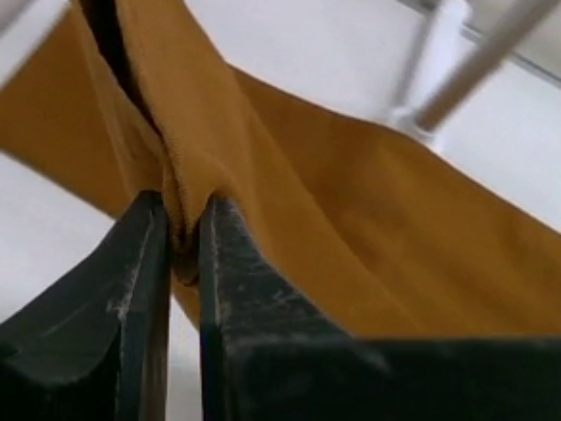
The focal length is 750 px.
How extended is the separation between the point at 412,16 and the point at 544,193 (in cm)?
21.6

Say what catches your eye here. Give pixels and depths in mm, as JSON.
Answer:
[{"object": "cloth", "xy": [369, 214], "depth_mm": 619}]

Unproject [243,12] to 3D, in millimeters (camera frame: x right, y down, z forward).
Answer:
(-36, -187, 697)

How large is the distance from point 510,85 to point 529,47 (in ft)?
0.191

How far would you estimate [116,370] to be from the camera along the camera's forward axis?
0.069 metres

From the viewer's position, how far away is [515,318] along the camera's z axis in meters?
0.629

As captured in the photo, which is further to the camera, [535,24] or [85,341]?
[535,24]

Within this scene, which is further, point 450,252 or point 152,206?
point 450,252

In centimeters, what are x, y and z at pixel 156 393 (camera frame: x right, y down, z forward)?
(-1.6, 2.3, 9.9)

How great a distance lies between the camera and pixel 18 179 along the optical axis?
562 millimetres

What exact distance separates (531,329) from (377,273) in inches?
5.41

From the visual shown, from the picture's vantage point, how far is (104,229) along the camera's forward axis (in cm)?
56.5

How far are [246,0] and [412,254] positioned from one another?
0.285 m

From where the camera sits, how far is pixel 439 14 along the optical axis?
0.741 meters

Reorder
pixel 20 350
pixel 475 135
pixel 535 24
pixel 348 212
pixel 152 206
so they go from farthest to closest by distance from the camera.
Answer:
pixel 475 135 > pixel 348 212 > pixel 535 24 > pixel 152 206 > pixel 20 350

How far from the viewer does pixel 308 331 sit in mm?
83

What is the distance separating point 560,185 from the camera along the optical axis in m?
0.712

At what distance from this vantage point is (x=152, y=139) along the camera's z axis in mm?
141
